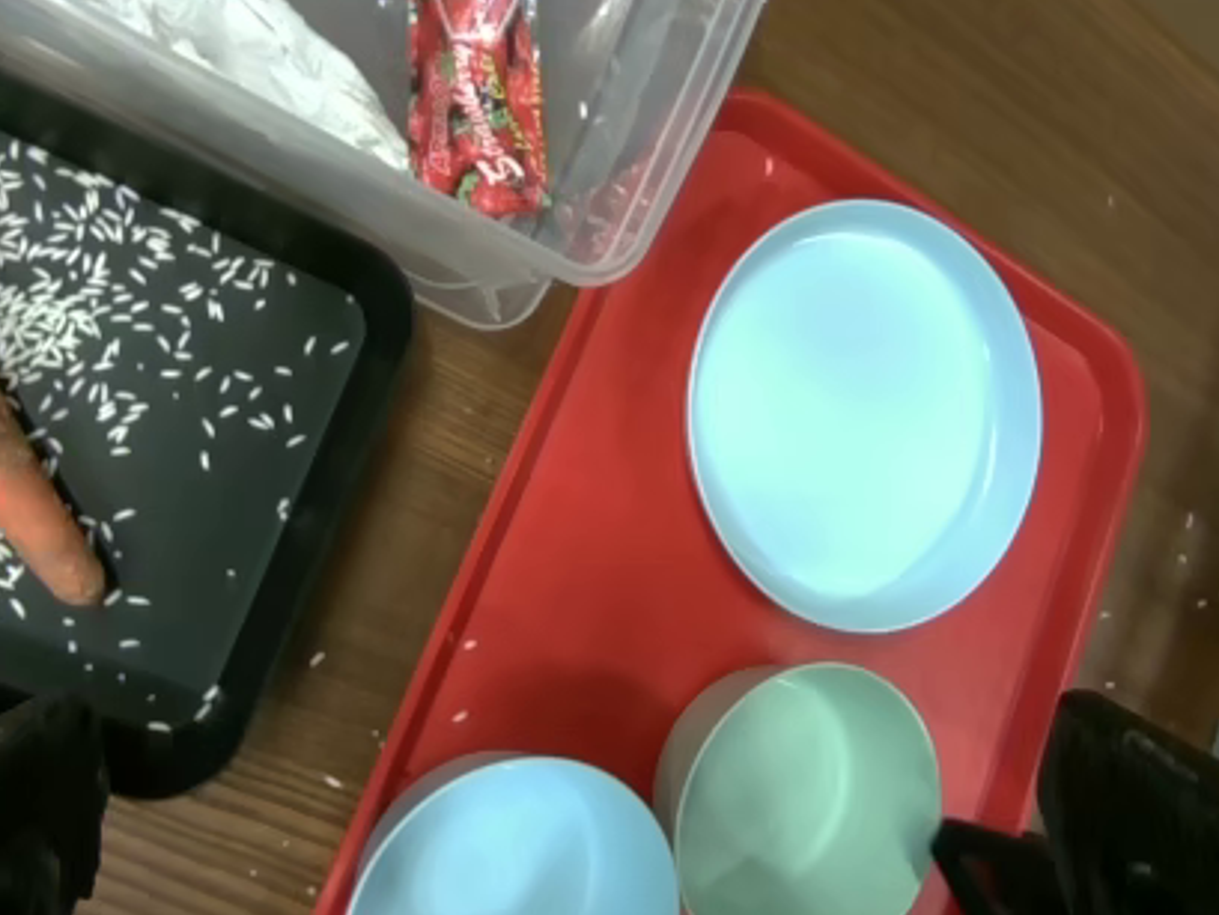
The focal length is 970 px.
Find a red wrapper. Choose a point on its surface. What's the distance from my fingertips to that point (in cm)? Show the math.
Where the fingertips would meet: at (569, 742), depth: about 9.5 cm
Red wrapper: at (475, 123), depth: about 35.8 cm
Forward = object depth - fingertip depth = 35.8 - 9.5 = 26.3 cm
Right of the fingertips: about -3.8 cm
Down from the fingertips: about -13.6 cm
Straight-line distance = sqrt(forward^2 + right^2 + down^2) = sqrt(26.3^2 + (-3.8)^2 + (-13.6)^2) = 29.9 cm
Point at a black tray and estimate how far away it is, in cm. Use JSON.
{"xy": [236, 570], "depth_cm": 33.6}
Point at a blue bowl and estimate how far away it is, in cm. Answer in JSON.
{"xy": [514, 844], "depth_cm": 36.6}
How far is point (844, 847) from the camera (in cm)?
40.8
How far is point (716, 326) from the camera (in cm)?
40.6
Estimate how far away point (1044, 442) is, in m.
0.476
